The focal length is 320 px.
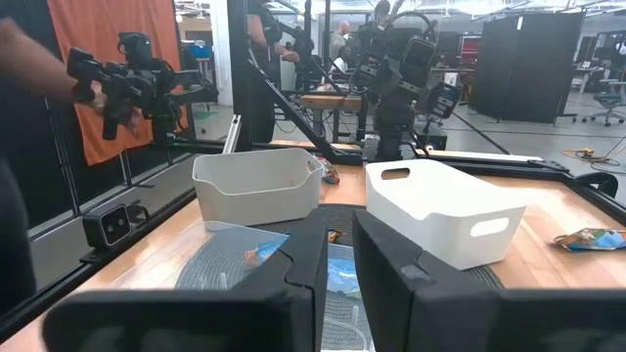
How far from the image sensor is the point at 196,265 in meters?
0.388

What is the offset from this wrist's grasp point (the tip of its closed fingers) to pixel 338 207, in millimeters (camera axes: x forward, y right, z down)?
(439, 35, 39)

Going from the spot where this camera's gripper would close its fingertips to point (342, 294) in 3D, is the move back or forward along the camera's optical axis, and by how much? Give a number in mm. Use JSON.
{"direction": "forward", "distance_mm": 231}

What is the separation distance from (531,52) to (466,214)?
5926mm

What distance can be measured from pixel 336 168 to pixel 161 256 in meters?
0.442

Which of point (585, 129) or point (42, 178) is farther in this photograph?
point (585, 129)

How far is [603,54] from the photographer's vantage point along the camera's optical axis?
14.863ft

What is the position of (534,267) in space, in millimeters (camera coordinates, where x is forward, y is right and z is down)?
(397, 281, 118)

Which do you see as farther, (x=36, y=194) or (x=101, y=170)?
(x=101, y=170)

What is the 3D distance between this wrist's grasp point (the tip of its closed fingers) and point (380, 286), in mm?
32

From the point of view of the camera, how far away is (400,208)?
41.3cm

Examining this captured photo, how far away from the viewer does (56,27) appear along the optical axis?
194.6 cm

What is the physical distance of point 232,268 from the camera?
15.17 inches

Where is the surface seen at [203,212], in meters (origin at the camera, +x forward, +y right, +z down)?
(0.463, -0.160, 0.056)

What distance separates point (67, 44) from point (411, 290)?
8.771ft

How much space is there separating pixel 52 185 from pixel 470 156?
254.1 cm

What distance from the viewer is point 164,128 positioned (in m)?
0.839

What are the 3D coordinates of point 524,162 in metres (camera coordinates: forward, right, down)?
(0.743, 0.503, -0.027)

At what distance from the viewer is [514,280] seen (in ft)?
1.222

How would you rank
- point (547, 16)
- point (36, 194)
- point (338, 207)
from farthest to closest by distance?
point (547, 16)
point (36, 194)
point (338, 207)

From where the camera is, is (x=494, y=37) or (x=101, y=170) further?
(x=494, y=37)

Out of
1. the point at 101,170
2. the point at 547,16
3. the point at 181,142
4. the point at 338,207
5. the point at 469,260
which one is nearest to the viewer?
the point at 469,260

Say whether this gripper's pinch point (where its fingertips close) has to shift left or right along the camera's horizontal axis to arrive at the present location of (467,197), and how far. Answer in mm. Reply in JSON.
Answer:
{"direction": "right", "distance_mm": 222}

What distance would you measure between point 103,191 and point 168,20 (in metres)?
1.608

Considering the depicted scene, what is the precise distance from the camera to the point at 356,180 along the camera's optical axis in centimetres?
67.4

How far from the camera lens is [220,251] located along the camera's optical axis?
0.416 metres

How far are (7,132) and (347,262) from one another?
7.714 feet
